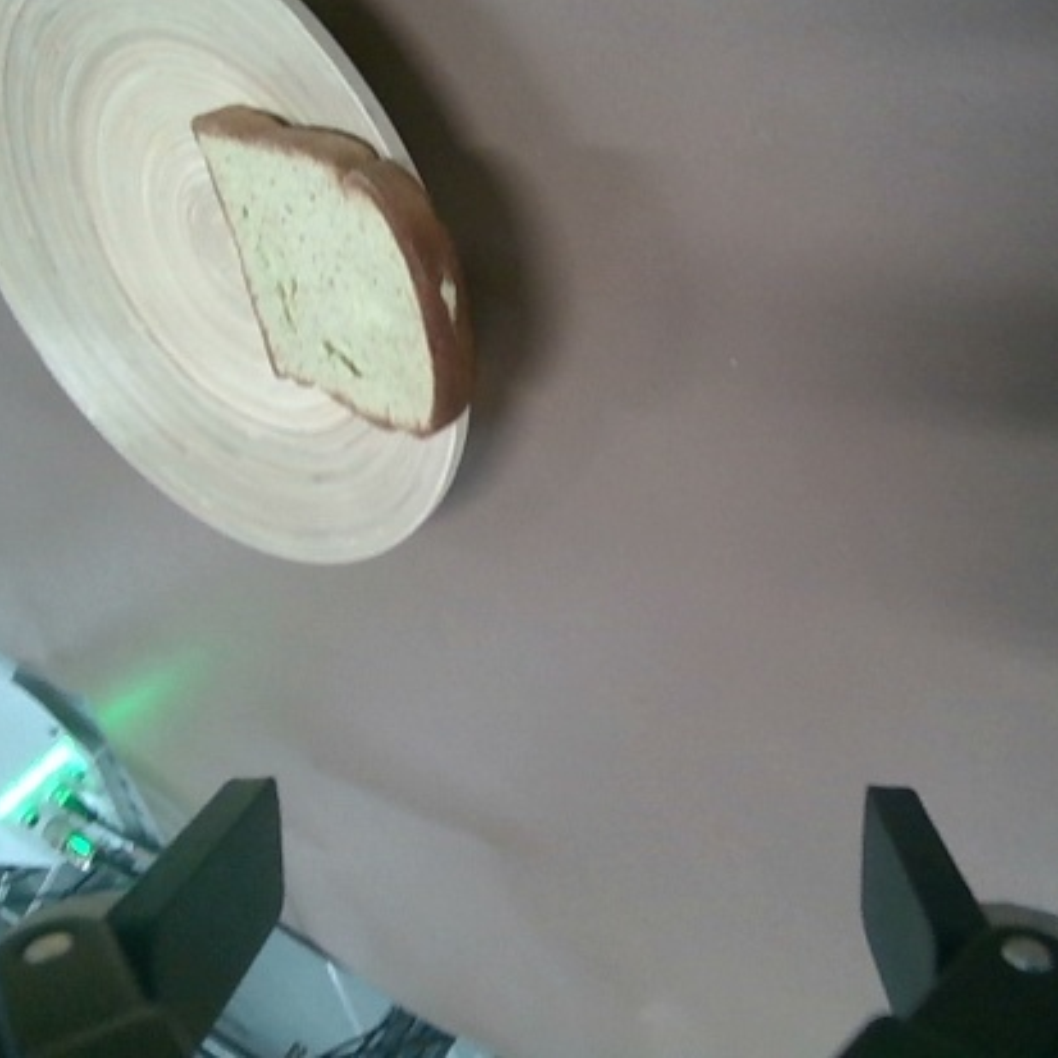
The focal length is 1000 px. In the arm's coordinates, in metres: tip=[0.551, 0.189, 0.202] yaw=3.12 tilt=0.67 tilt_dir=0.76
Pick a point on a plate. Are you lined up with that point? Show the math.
Plate: at (96, 19)
Where the gripper would land, going straight down: (925, 321)
Gap right in the picture ≈ -0.345 m
Gap up in the picture ≈ 0.071 m
Picture right, in the arm's axes = (cos(yaw), sin(yaw)) = (cos(3.12), sin(3.12)) = (-1.000, 0.022)
Picture up, in the arm's axes = (-sin(yaw), cos(yaw)) = (-0.022, -1.000)
Move = gap right × picture right + gap up × picture up = -0.345 × (-1.000, 0.022) + 0.071 × (-0.022, -1.000) = (0.343, -0.079) m
Goal = tip + move = (0.551, 0.189) + (0.343, -0.079) = (0.894, 0.110) m
Length of the move = √(0.343² + (-0.079)²) = 0.352 m
Lined up (within 0.02 m)? 0.352 ≥ 0.02, so no
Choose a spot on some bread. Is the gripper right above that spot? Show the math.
Bread: at (352, 277)
Where the gripper would land, going straight down: (925, 321)
Gap right in the picture ≈ -0.190 m
Gap up in the picture ≈ -0.001 m
Picture right, in the arm's axes = (cos(yaw), sin(yaw)) = (cos(3.12), sin(3.12)) = (-1.000, 0.022)
Picture up, in the arm's axes = (-sin(yaw), cos(yaw)) = (-0.022, -1.000)
Move = gap right × picture right + gap up × picture up = -0.190 × (-1.000, 0.022) + (-0.001) × (-0.022, -1.000) = (0.190, -0.003) m
Goal = tip + move = (0.551, 0.189) + (0.190, -0.003) = (0.741, 0.186) m
Length of the move = √(0.190² + (-0.003)²) = 0.190 m
Lined up (within 0.02 m)? 0.190 ≥ 0.02, so no
